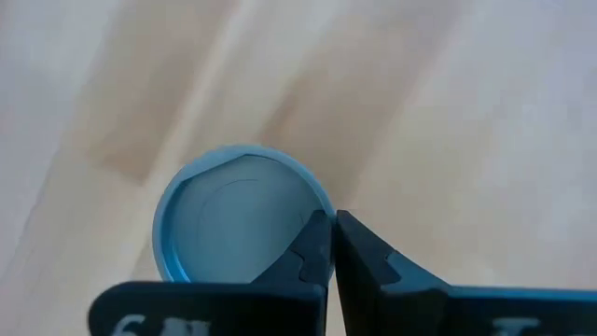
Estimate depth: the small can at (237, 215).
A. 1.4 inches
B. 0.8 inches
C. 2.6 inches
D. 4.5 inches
D. 4.5 inches
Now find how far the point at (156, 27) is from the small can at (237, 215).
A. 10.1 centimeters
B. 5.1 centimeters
A. 10.1 centimeters
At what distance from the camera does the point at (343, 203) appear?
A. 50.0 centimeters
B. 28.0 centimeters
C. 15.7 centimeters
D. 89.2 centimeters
C. 15.7 centimeters
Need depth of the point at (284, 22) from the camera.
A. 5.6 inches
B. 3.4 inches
A. 5.6 inches
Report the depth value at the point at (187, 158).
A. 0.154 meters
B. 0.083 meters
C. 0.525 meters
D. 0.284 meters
A. 0.154 meters
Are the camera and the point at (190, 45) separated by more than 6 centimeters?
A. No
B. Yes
B. Yes
